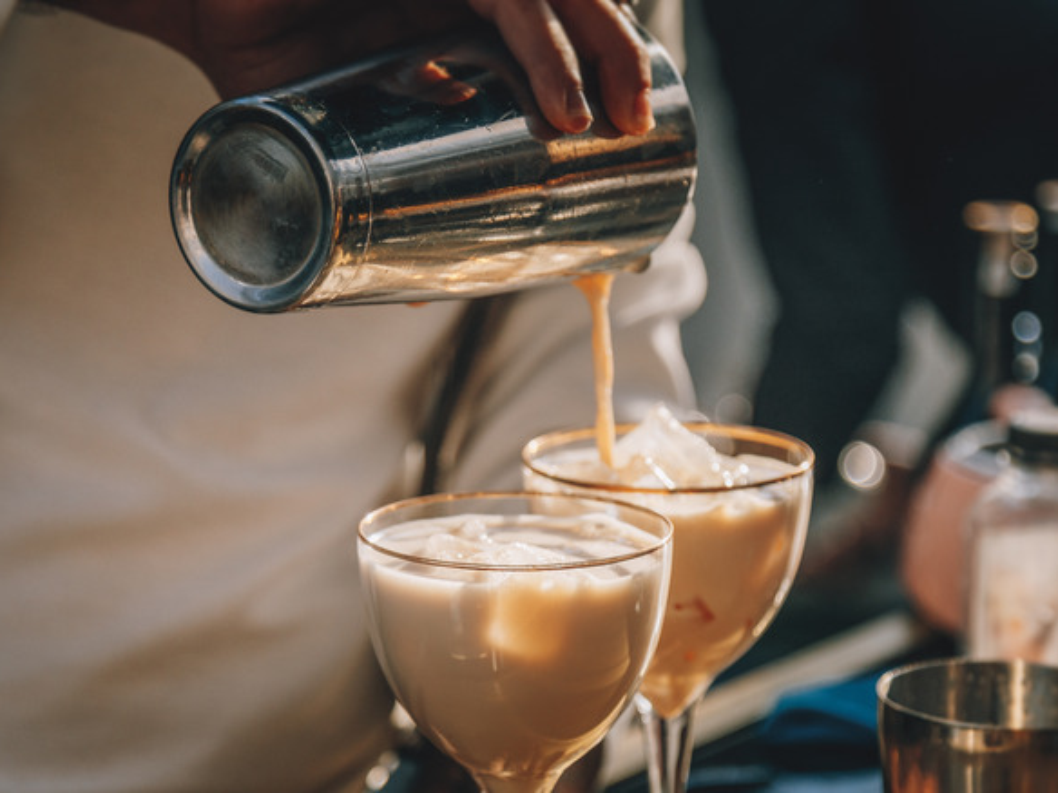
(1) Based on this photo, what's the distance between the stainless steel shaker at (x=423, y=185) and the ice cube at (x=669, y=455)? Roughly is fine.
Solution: about 0.15 metres
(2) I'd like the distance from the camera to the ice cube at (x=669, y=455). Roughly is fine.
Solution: about 0.74 metres
